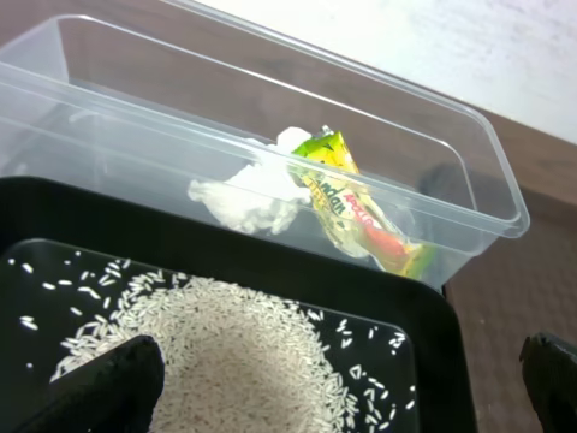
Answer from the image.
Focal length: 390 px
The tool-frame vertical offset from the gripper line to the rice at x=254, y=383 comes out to 10 centimeters down.
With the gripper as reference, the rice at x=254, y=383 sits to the left.
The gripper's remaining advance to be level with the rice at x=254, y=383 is 8 centimeters.
